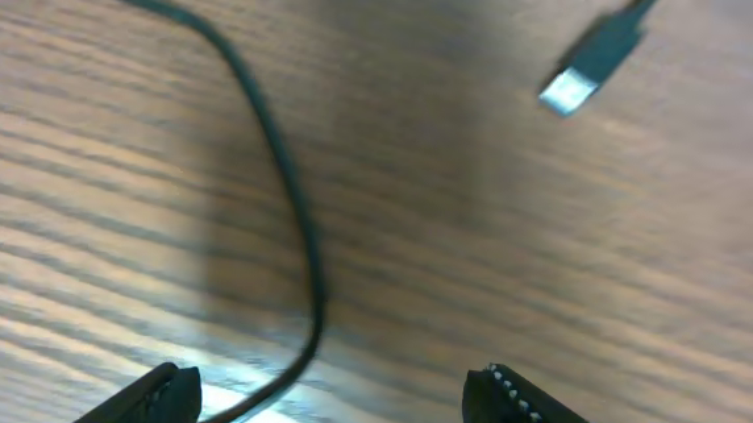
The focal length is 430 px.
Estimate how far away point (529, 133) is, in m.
0.158
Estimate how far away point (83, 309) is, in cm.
14.6
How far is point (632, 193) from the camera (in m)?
0.160
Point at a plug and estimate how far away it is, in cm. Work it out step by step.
Location: (582, 73)
Endpoints: (581, 37), (617, 68)
Size in the image = sqrt((617 - 581)**2 + (68 - 37)**2) = 48 px
Physical size ~ 1.8 cm
Depth = focal length * physical size / size in the image = 430 * 1.8 / 48 = 16.1 cm
